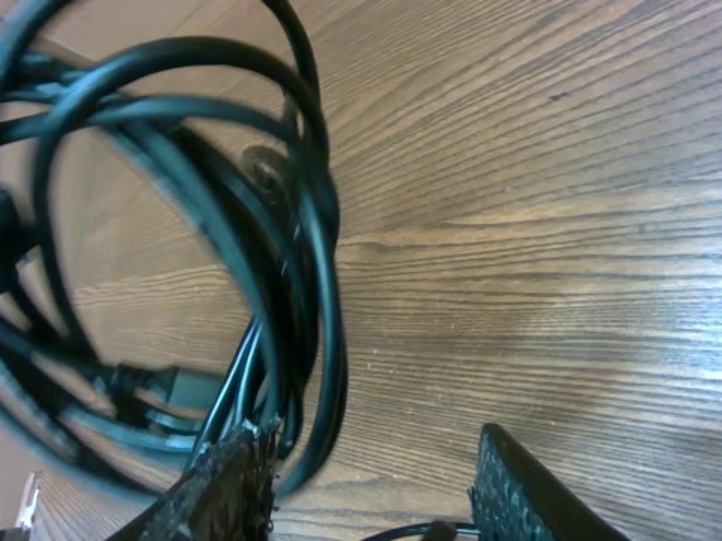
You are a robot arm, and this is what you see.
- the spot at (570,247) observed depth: 9.9 inches
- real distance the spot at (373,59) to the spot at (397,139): 3.3 inches
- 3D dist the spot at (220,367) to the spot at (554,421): 12.9 inches
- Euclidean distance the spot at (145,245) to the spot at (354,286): 16.2 inches
